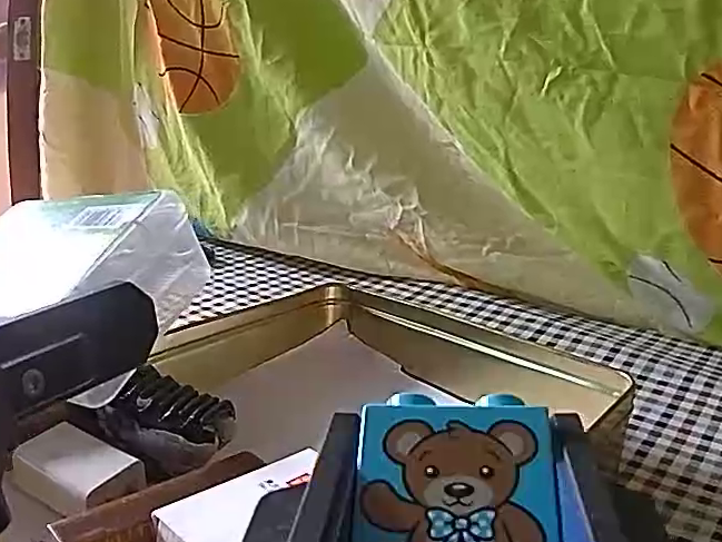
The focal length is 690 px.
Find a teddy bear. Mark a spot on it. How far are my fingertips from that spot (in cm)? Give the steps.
Where the fingertips would meet: pixel (455, 445), depth ~ 12.9 cm
Teddy bear: pixel (463, 532), depth ~ 9.5 cm
Ahead = object depth - fingertip depth = 9.5 - 12.9 = -3.4 cm
Right of the fingertips ~ 0.1 cm
Down from the fingertips ~ 0.4 cm
Straight-line distance = sqrt(ahead**2 + right**2 + down**2) = sqrt((-3.4)**2 + 0.1**2 + 0.4**2) = 3.4 cm
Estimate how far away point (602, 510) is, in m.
0.088
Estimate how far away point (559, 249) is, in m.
0.493
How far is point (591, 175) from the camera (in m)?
0.448
